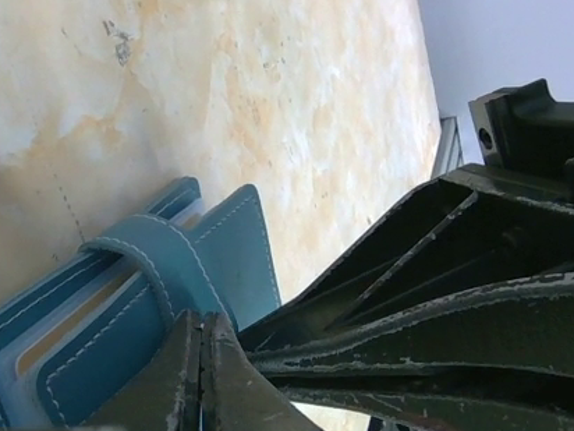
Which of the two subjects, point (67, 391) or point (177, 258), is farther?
point (177, 258)

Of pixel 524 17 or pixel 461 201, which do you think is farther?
pixel 524 17

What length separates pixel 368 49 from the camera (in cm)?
42.2

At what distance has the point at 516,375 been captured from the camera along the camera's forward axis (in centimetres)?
12.4

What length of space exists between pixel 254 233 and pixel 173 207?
2.7cm

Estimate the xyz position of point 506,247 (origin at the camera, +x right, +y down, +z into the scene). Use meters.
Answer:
(0.050, 0.008, 0.146)

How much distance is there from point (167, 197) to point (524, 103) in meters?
0.10

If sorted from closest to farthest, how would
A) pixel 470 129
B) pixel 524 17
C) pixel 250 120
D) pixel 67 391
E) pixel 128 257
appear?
1. pixel 67 391
2. pixel 128 257
3. pixel 250 120
4. pixel 524 17
5. pixel 470 129

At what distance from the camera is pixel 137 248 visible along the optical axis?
0.14 meters

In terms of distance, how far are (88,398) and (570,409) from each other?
9.3cm

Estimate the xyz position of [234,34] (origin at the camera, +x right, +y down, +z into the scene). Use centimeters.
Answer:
(-2.2, -7.2, 24.3)

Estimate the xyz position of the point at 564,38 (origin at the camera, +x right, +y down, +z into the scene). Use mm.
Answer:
(271, -174, 647)

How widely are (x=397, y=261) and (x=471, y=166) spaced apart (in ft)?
0.12

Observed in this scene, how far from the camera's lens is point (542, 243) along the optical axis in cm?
13.1

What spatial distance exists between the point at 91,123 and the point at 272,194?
11.6 centimetres

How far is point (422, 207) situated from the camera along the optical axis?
16.9cm

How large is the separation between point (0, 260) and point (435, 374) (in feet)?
0.32

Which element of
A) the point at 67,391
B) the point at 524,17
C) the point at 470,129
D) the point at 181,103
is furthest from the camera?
the point at 470,129

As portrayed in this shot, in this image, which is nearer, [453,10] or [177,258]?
[177,258]

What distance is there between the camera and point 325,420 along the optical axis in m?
0.30

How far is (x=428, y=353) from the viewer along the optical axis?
12.8 cm

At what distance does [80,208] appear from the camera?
153 mm

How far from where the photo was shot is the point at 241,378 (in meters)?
0.10
